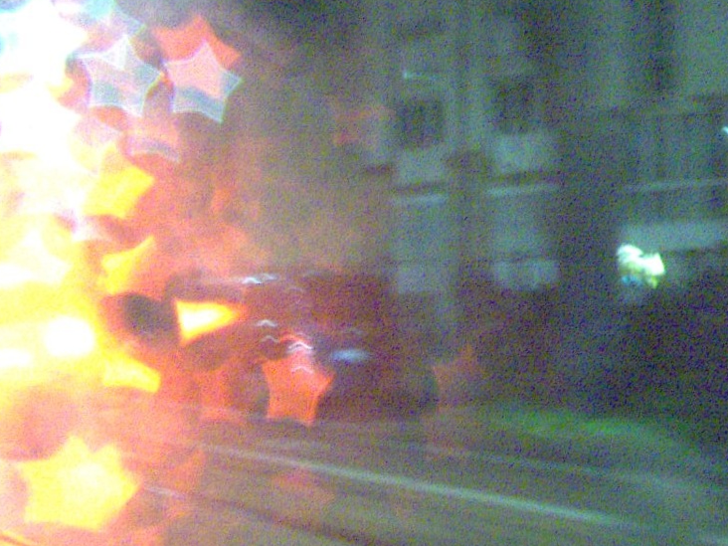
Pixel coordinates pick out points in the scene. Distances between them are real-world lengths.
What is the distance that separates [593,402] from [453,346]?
1150 centimetres

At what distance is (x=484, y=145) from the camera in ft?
83.3

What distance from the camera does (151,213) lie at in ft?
125

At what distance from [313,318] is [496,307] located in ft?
26.1

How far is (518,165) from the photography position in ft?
81.3

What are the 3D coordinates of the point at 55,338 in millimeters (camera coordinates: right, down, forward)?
(-3700, 779, 12679)

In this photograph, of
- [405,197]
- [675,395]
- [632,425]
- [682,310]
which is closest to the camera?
[632,425]

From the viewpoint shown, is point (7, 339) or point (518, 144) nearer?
point (7, 339)

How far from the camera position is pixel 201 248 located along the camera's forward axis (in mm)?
36184

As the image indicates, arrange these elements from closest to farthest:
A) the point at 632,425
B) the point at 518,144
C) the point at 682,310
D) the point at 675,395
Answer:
1. the point at 632,425
2. the point at 675,395
3. the point at 682,310
4. the point at 518,144

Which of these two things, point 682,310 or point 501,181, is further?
point 501,181

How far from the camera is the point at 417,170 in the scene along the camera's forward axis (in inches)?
1084

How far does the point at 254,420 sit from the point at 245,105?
23.6 metres

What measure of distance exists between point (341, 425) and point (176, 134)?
27.0m

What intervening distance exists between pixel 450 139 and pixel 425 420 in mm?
15763

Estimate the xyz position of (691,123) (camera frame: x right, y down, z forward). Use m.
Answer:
(7.80, -3.45, 22.87)

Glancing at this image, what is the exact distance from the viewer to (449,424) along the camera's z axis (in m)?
11.0

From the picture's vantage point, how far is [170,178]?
1473 inches

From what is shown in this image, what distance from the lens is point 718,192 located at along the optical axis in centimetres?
2338

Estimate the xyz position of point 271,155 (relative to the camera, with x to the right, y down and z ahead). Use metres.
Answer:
(-3.22, -4.06, 36.06)

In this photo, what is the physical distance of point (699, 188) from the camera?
21.1 metres

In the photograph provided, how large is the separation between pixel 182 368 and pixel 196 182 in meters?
21.5

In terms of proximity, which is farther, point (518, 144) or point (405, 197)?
point (405, 197)
